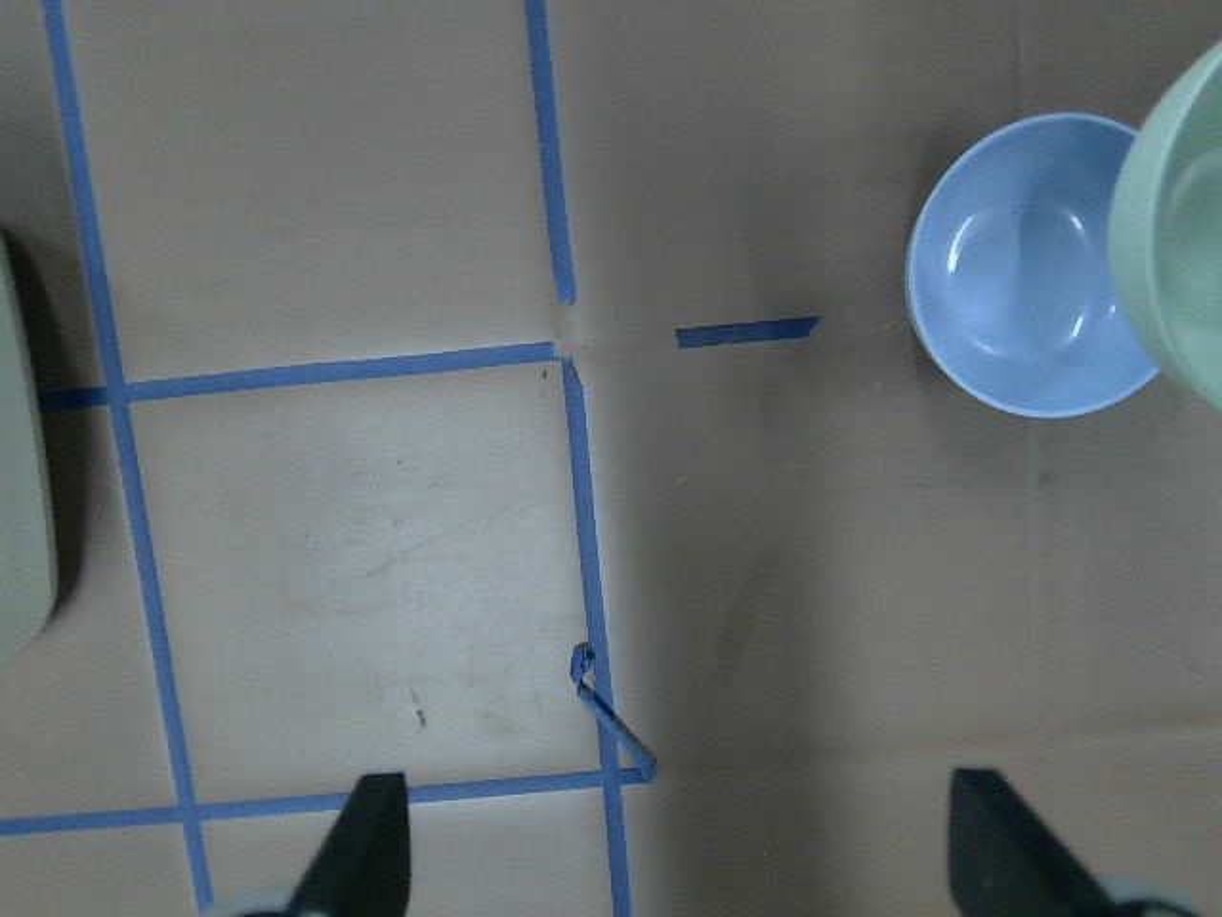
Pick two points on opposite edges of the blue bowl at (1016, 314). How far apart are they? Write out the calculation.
Physical size ≈ 13.1 cm
Opposite edges: (1013, 125), (1039, 416)
Size in the image = √((1039 - 1013)² + (416 - 125)²) = 292 px
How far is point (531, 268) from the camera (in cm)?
45.4
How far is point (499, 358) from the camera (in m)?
0.46
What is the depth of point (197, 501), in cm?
47.3
